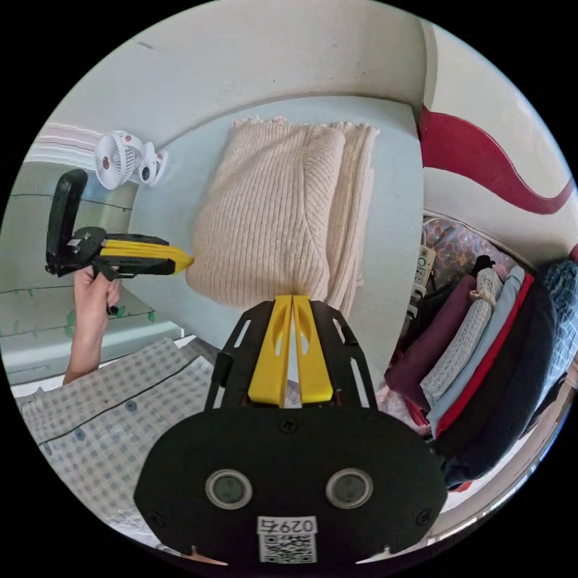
[request] Estimate the distance between the camera and the surface at (373, 323). Give it in millimetres. Leave out the unit.
[reply] 213
[request] Which of these is closer to the viewer: the surface at (416, 305) or the surface at (400, 377)?
[reply] surface at (400, 377)
[request] In this image, is the surface at (150, 229) over 260 mm away from the camera? Answer yes or no.
[reply] Yes.
[request] The surface at (420, 326) and the surface at (205, 188): which of them is farther from the lens?
[reply] surface at (420, 326)
[request] How far into the scene is the surface at (382, 201), counting from the camera, in millimetres? Leave out the unit.
[reply] 191
